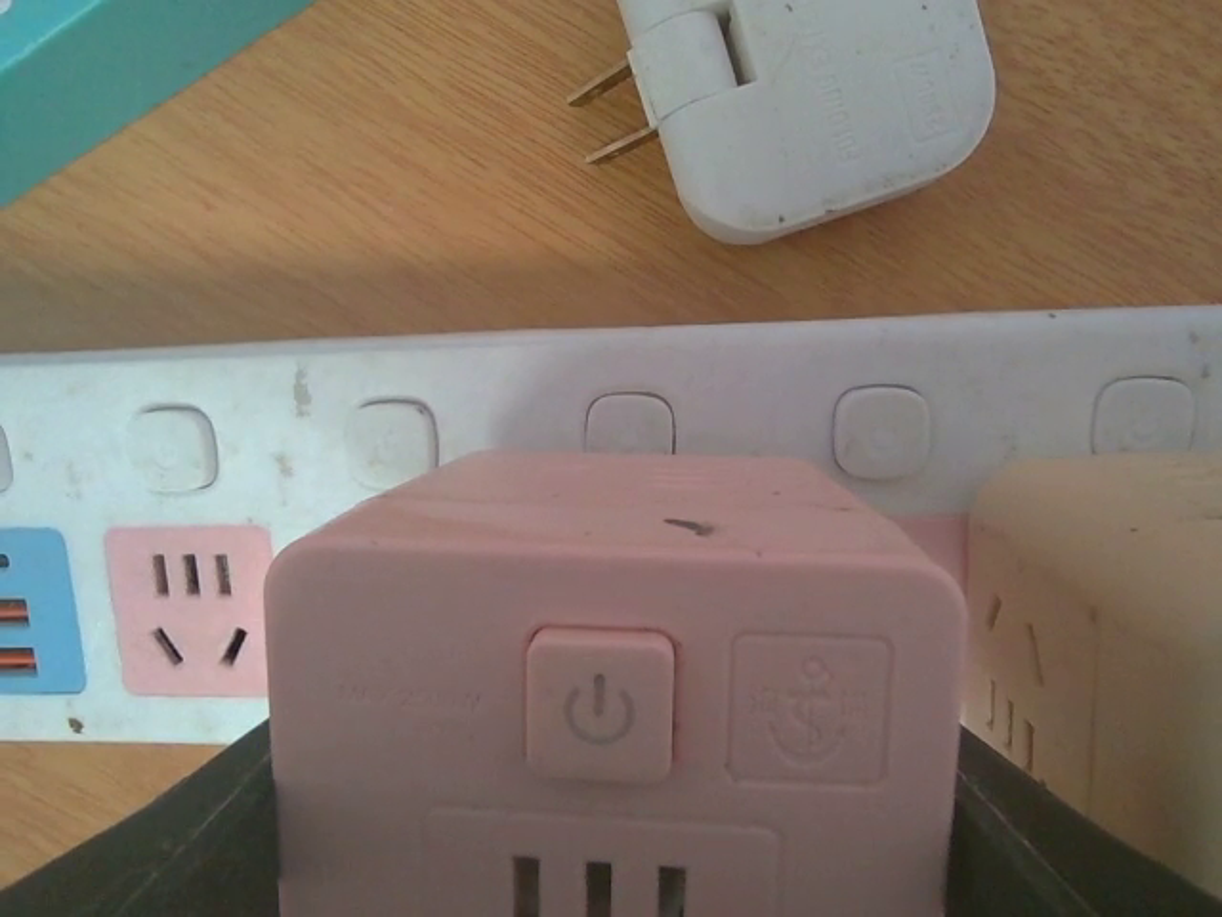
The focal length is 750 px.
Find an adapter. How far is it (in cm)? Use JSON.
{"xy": [621, 686], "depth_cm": 6.2}
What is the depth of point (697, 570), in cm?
6.1
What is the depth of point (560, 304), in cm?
15.5
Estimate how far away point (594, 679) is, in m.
0.062
